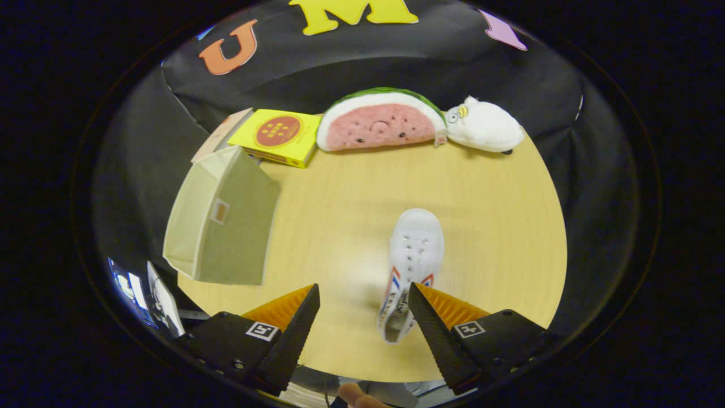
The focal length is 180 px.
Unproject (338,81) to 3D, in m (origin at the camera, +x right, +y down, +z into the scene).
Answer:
(-0.098, -0.486, 0.458)

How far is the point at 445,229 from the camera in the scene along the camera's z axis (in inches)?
11.55

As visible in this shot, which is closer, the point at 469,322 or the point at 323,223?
the point at 469,322

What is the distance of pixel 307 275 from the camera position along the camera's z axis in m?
0.295

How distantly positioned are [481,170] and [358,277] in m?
0.358

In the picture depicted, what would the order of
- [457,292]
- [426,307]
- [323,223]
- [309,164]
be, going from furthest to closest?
1. [309,164]
2. [323,223]
3. [457,292]
4. [426,307]

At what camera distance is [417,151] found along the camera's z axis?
0.392 meters

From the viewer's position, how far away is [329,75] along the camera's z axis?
0.429m

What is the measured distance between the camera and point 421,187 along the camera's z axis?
343 millimetres

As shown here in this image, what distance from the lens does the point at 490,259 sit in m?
0.249

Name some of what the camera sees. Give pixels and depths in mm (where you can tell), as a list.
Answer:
- white plush (483, 127): 275 mm
- beige fabric storage box (218, 221): 220 mm
- counter (340, 226): 331 mm
- yellow box (278, 136): 397 mm
- white shoe (412, 266)
- watermelon plush (379, 121): 322 mm

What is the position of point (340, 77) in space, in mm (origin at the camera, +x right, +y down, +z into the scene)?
(-89, -495, 440)

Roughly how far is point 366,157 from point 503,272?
39.6 cm

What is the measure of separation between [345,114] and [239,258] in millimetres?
377

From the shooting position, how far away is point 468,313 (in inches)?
3.21

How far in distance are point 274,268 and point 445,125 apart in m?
0.495

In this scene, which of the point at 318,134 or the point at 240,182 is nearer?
the point at 240,182

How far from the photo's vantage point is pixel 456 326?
0.066m
